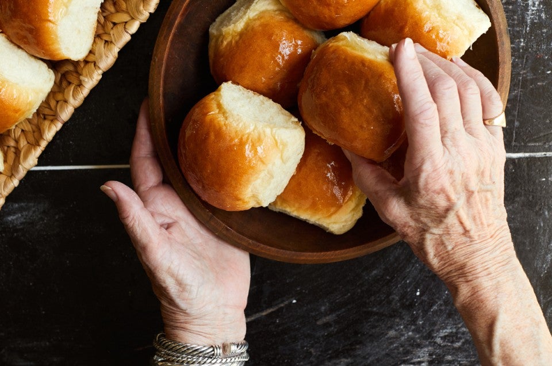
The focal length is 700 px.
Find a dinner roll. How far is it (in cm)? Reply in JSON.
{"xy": [239, 148], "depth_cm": 45.2}
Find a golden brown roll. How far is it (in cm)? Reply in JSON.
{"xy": [353, 96], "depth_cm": 43.2}
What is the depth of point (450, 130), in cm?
41.7
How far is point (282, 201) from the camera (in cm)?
50.0
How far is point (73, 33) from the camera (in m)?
0.50
